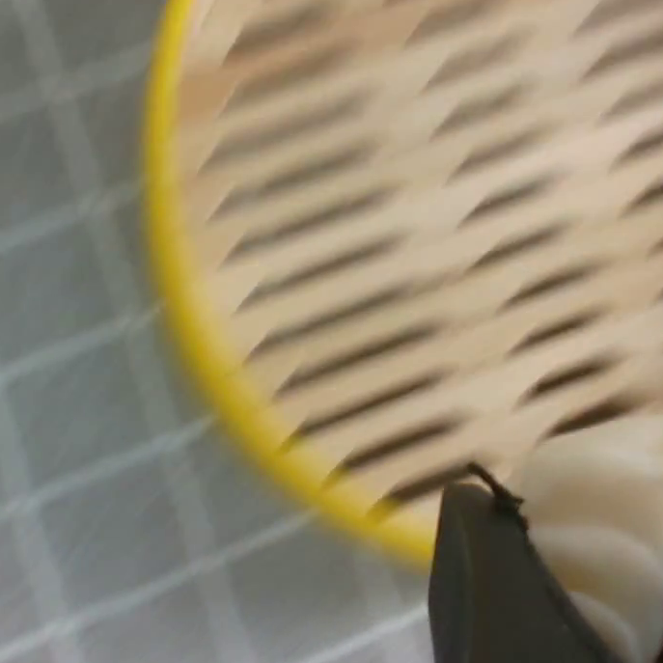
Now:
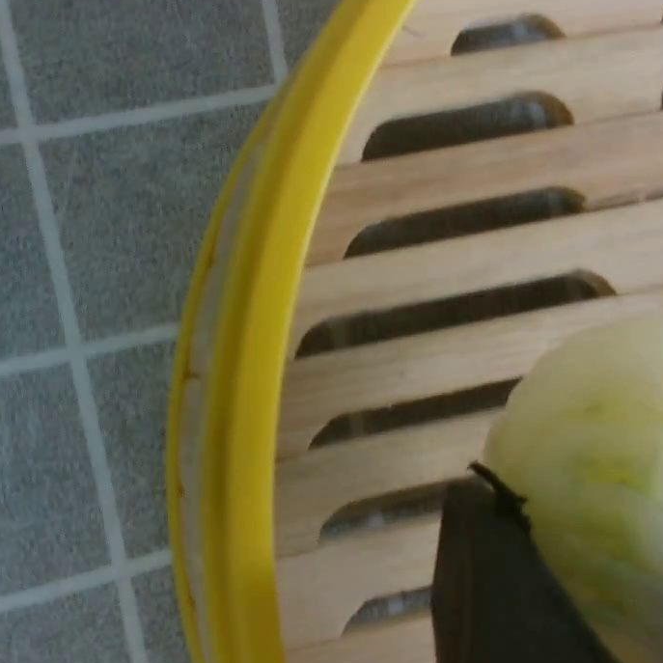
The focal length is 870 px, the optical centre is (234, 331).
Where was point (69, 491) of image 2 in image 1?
[92, 283]
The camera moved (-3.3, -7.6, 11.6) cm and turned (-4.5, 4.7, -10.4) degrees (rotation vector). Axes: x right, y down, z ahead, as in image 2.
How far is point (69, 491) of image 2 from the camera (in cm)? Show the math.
Match in image 1: (92, 283)
Lens distortion: small
Corrected for the turn = (92, 283) rotated by (4.5, -4.7, 10.4) degrees = (34, 181)
Shift in y = 181 - 491 = -310 px
Pixels from centre = 181 - 331 = -150 px
Depth = (focal length · move down - pixels from centre · move ahead) / shift = (870 · (-7.6) - (-150) · 11.6) / (-310) = (-6612 - (-1740)) / (-310) = -4872 / (-310) = 15.7 cm
